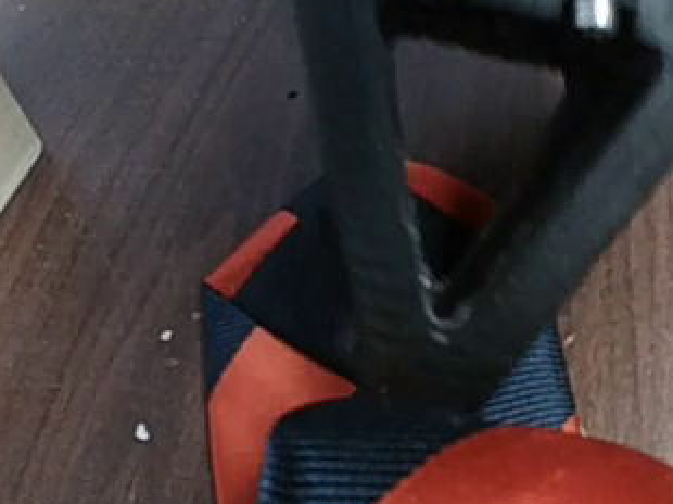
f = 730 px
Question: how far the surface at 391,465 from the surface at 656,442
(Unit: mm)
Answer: 71

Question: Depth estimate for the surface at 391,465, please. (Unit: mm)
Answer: 71

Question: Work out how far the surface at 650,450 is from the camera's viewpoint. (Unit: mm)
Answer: 118

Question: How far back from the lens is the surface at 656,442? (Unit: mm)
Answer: 119

